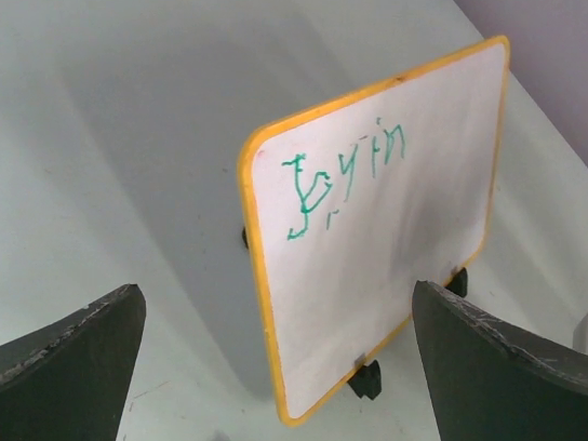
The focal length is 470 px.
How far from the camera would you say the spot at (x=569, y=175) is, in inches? approximately 27.4 in
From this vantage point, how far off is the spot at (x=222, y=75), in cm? approximately 48.6 cm
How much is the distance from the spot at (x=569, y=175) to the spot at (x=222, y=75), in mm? approximately 531 mm
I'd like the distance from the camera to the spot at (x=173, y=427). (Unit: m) approximately 0.302 m
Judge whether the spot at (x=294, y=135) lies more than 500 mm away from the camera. no
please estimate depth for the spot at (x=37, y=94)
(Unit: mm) approximately 383 mm
